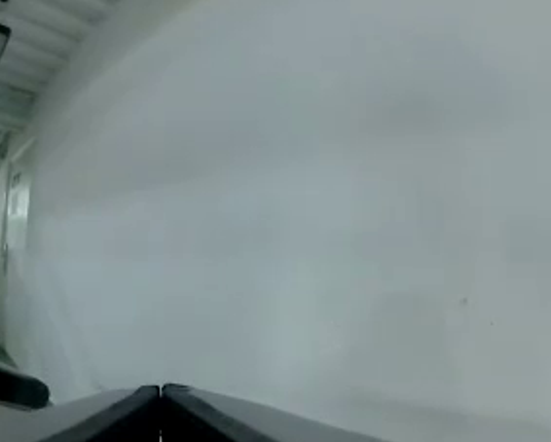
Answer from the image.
I want to know how far the spot at pixel (49, 96) is from the camera.
A: 0.47 meters
B: 1.86 meters
C: 1.18 meters
D: 0.75 meters
Answer: B
Who's closer to the camera, the spot at pixel (195, 26) or the spot at pixel (18, 86)?
A: the spot at pixel (18, 86)
B: the spot at pixel (195, 26)
Answer: B
Depth to the spot at pixel (170, 162), please.
A: 0.65 meters
B: 1.45 meters
C: 2.17 meters
D: 0.97 meters
Answer: D
Camera distance of the spot at pixel (51, 73)?
A: 2.64 meters
B: 1.85 meters
Answer: B
Of the spot at pixel (281, 308) and the spot at pixel (111, 84), which is a longer way from the camera?
A: the spot at pixel (111, 84)
B: the spot at pixel (281, 308)
Answer: A
